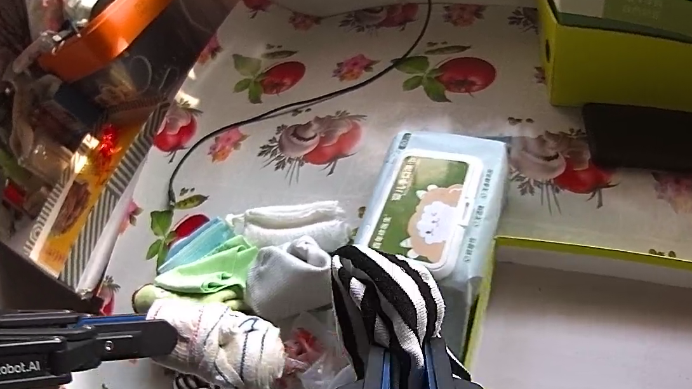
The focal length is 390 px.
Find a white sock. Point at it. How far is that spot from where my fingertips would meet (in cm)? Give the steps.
Where the fingertips would meet: at (405, 357), depth ≈ 12.9 cm
White sock: at (288, 278), depth ≈ 27.0 cm
Ahead = object depth - fingertip depth = 27.0 - 12.9 = 14.1 cm
Right of the fingertips ≈ -8.2 cm
Down from the fingertips ≈ -1.6 cm
Distance = sqrt(ahead^2 + right^2 + down^2) = sqrt(14.1^2 + (-8.2)^2 + (-1.6)^2) = 16.4 cm
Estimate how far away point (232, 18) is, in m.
0.464
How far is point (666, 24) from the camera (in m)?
0.233
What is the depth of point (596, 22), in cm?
25.8
